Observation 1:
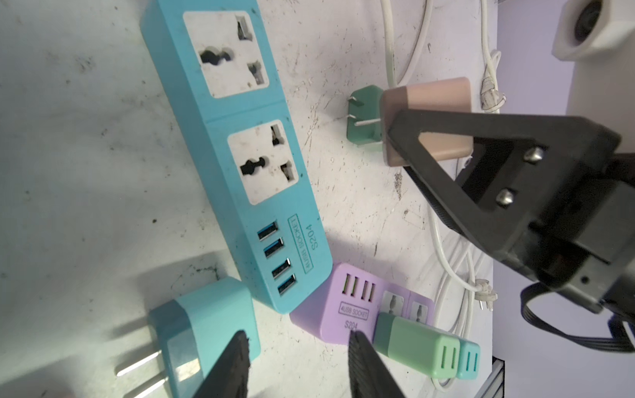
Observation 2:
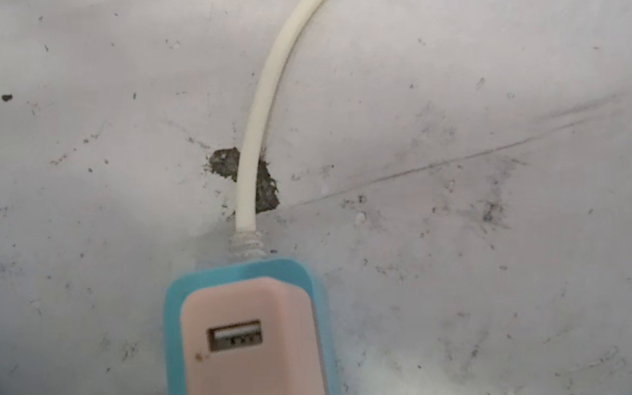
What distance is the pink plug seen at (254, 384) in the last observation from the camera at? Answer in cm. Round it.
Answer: 14
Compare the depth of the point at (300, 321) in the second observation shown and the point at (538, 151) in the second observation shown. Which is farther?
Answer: point at (538, 151) in the second observation shown
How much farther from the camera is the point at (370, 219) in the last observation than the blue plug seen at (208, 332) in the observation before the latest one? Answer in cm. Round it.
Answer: 8
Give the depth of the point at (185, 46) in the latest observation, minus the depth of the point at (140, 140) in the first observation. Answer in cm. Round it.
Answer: 10
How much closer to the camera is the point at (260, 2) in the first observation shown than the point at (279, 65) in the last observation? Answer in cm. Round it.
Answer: 4
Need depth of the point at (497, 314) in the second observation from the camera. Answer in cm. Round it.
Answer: 19
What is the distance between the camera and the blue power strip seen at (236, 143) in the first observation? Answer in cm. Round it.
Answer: 12
